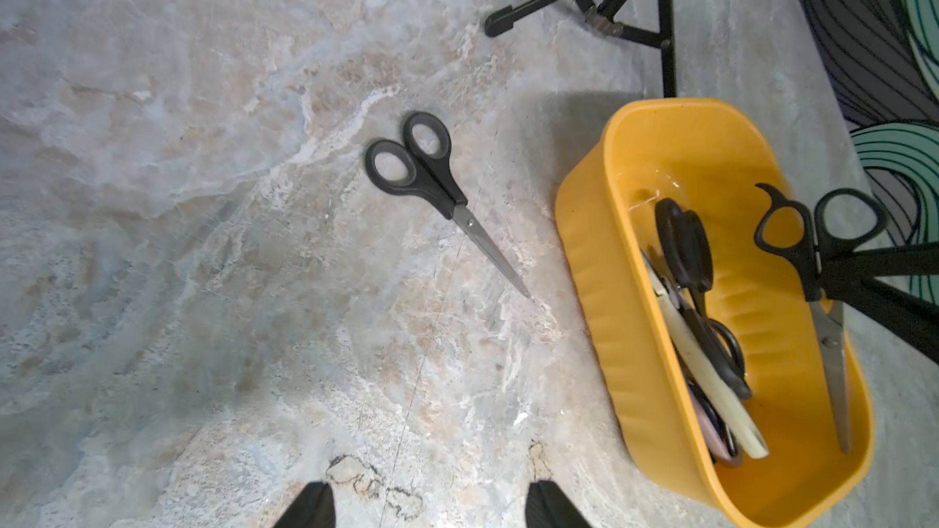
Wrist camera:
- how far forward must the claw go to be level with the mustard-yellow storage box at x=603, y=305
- Roughly 135 millimeters.
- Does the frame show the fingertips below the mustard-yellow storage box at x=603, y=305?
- Yes.
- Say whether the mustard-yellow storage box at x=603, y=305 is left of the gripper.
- No.
